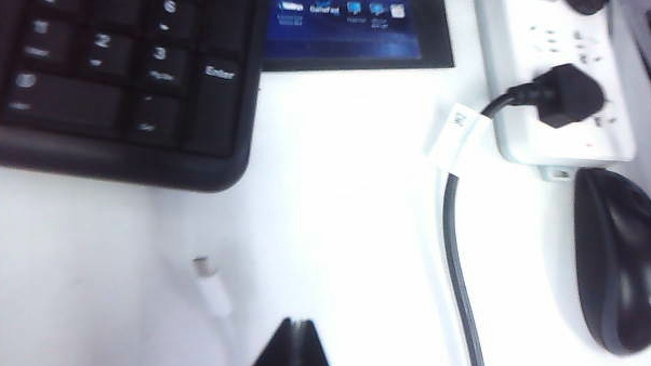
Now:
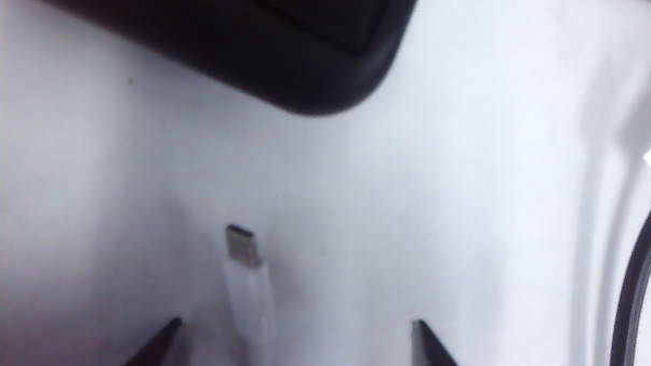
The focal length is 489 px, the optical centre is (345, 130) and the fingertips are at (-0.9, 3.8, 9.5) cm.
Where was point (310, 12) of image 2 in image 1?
[202, 147]
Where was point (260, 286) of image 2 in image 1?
[216, 285]
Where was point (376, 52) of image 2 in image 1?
[239, 153]
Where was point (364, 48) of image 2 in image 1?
[232, 153]
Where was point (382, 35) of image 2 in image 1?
[239, 145]
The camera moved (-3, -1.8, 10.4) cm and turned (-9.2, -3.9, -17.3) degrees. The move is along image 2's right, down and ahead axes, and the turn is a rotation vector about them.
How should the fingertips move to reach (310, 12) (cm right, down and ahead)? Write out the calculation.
Same point in image 1: (202, 147)
Lens distortion: small
Corrected for the turn = (202, 147) rotated by (9.2, 3.9, 17.3) degrees = (249, 31)
Parallax in x = 249 - 310 = -61 px
Pixels from centre = 249 - 345 = -96 px
Depth = (focal length * move right - pixels from centre * move ahead) / parallax = (489 * (-3) - (-96) * 10.4) / (-61) = (-1467 - (-998.4)) / (-61) = -468.6 / (-61) = 7.7 cm
Right of the camera = (x - centre x) * depth / focal length = (310 - 345) * 7.7 / 489 = -0.6 cm
Down from the camera = (y - centre y) * depth / focal length = (12 - 130) * 7.7 / 489 = -1.9 cm
Offset = (right, down, depth) - fingertips = (-0.6, -1.9, 7.7) - (-0.9, 3.8, 9.5) = (0.3, -5.7, -1.8) cm
Between the fingers? no
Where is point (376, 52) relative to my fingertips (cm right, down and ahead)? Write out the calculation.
Same point in image 1: (239, 153)
Lens distortion: small
Corrected for the turn = (239, 153) rotated by (9.2, 3.9, 17.3) degrees = (282, 48)
Parallax in x = 282 - 376 = -94 px
Pixels from centre = 282 - 345 = -63 px
Depth = (focal length * move right - pixels from centre * move ahead) / parallax = (489 * (-3) - (-63) * 10.4) / (-94) = (-1467 - (-655.2)) / (-94) = -811.8 / (-94) = 8.6 cm
Right of the camera = (x - centre x) * depth / focal length = (376 - 345) * 8.6 / 489 = 0.5 cm
Down from the camera = (y - centre y) * depth / focal length = (52 - 130) * 8.6 / 489 = -1.4 cm
Offset = (right, down, depth) - fingertips = (0.5, -1.4, 8.6) - (-0.9, 3.8, 9.5) = (1.4, -5.2, -0.9) cm
Between the fingers? no
